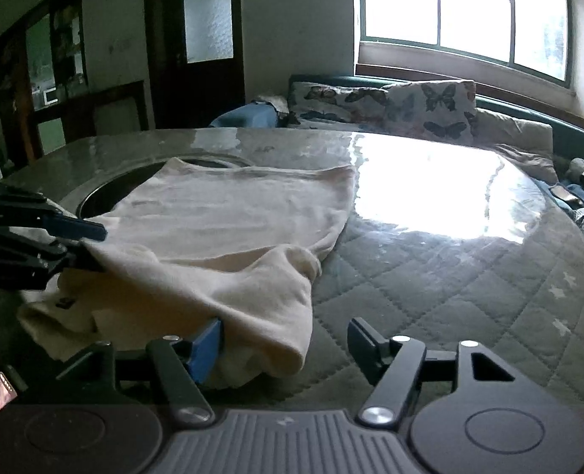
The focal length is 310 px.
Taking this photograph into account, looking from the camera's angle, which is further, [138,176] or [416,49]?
[416,49]

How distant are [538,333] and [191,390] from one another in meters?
0.24

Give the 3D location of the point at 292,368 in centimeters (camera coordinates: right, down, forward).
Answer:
(0.0, 6.3, 14.1)

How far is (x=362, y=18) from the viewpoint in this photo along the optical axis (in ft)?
7.16

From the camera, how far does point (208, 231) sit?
0.29 m

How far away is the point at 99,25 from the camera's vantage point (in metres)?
1.97

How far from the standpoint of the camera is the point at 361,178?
41.1 cm

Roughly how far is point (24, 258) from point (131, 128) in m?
2.79

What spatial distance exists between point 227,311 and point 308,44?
2.15 m

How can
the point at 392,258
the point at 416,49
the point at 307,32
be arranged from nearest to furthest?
the point at 392,258 < the point at 307,32 < the point at 416,49

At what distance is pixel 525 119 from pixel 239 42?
2042 mm

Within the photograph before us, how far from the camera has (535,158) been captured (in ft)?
4.66

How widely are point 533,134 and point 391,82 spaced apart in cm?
97.9

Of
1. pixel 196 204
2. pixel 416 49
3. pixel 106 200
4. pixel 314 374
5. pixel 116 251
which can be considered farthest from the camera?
pixel 416 49

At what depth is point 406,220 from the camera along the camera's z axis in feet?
1.04

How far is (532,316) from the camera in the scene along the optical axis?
0.623 feet

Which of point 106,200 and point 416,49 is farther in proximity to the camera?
point 416,49

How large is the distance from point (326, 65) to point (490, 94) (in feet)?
4.03

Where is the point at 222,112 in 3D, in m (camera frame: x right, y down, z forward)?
(-0.557, -1.015, 2.371)

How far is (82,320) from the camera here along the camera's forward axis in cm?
18.4

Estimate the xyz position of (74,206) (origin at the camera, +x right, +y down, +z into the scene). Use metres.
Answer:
(-0.318, -0.048, 0.379)

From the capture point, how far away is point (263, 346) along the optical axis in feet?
0.44
